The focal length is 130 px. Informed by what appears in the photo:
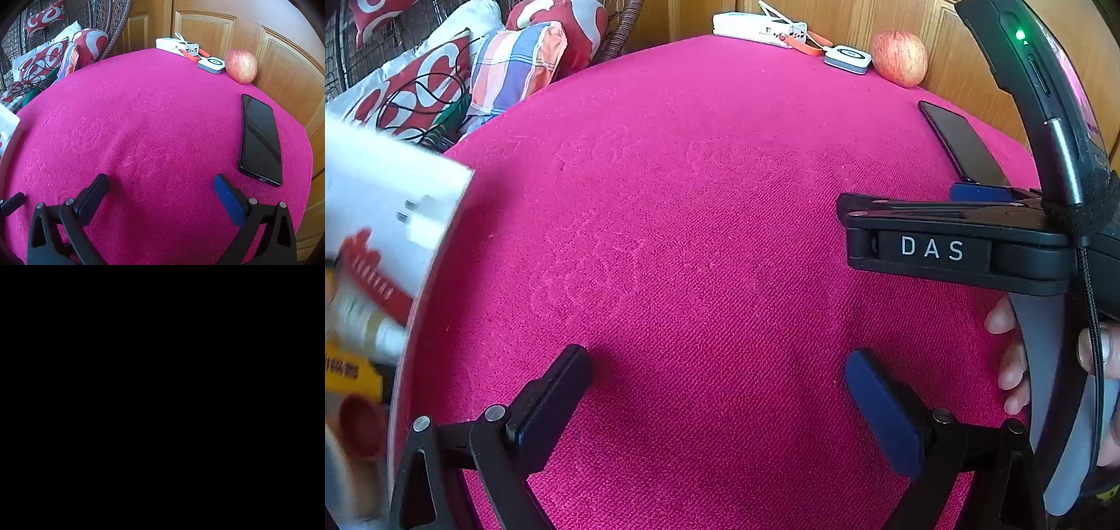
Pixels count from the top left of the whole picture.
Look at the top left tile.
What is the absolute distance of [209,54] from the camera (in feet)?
1.02

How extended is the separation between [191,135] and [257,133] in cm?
9.4

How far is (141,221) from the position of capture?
0.09 m

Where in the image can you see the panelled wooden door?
[284, 61]

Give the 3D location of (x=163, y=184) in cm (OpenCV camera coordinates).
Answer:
(0.2, 4.3, 11.0)

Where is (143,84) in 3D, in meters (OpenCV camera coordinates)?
(-0.033, -0.096, 0.212)

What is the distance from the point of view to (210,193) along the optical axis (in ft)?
0.34

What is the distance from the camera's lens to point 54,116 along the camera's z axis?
0.551ft

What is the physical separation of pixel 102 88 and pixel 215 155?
0.730 ft

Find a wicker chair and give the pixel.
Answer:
[114,30]

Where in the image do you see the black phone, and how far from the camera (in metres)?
(261, 141), 0.123 metres

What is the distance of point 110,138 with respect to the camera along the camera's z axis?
0.464 ft

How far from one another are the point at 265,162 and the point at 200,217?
0.323 feet

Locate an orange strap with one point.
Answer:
(195, 58)

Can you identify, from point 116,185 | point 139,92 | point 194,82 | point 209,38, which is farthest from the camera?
point 209,38

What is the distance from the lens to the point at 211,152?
0.13 metres

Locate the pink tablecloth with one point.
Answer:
[154, 126]

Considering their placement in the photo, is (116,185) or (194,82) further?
(194,82)

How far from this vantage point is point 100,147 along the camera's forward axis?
0.438 ft

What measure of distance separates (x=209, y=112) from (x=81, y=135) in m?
0.18

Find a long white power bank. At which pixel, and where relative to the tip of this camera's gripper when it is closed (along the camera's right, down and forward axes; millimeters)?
[177,46], offset (47, -316, 181)

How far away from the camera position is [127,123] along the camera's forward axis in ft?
0.51

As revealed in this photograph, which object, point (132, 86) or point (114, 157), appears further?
point (132, 86)
